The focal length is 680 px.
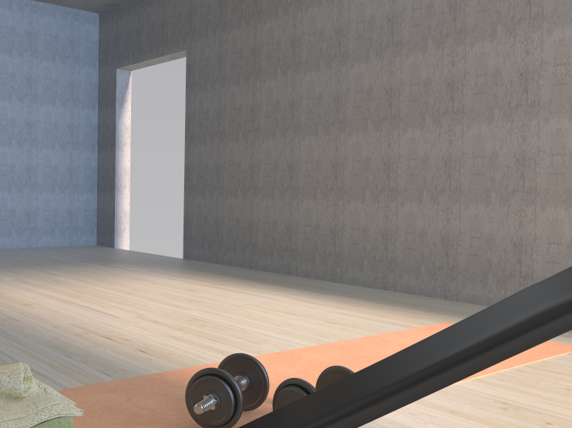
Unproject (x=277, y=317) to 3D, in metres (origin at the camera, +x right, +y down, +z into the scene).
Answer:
(-0.04, 0.56, 3.66)

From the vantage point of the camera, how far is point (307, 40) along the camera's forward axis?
541 cm

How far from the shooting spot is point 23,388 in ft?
5.42

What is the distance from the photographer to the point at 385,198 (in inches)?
190

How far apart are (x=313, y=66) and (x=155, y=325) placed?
2.77 meters

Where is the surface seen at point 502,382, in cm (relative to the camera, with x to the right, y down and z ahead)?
(77, 61, 249)

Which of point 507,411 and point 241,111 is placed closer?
point 507,411

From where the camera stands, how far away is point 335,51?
5181mm

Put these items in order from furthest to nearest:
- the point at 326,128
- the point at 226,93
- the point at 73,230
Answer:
the point at 73,230 → the point at 226,93 → the point at 326,128

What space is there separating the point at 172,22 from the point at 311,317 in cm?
424

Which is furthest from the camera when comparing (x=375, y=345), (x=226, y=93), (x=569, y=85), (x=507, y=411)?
(x=226, y=93)

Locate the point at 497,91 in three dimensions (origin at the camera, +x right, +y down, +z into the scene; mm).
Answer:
(1269, -738, 4188)

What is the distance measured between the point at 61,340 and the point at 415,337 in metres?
1.61

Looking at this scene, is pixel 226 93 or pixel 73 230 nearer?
pixel 226 93

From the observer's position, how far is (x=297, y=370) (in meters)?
2.56

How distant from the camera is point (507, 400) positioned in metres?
2.27

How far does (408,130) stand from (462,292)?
1.15 meters

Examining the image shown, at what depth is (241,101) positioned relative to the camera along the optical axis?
6.03 m

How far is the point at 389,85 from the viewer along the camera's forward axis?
15.7 ft

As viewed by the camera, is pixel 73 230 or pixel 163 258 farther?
pixel 73 230

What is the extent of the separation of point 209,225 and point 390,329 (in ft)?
10.7

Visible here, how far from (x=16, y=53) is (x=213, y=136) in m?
2.75

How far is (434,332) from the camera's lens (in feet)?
11.1
